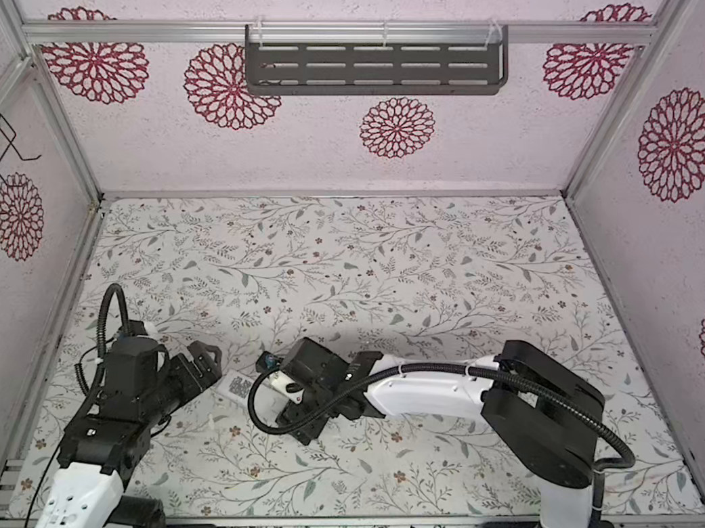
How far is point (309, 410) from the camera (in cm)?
78.2
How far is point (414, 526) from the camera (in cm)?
78.6
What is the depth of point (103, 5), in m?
0.917
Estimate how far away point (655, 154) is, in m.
0.998
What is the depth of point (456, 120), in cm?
113.6
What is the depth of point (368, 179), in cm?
126.1
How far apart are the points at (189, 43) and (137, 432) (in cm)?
72.5
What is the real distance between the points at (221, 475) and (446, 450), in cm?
37.9
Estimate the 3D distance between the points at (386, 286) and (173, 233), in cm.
49.7
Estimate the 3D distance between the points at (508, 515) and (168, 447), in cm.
56.1
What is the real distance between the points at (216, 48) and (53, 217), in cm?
51.3
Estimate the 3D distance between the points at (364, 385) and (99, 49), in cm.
81.6
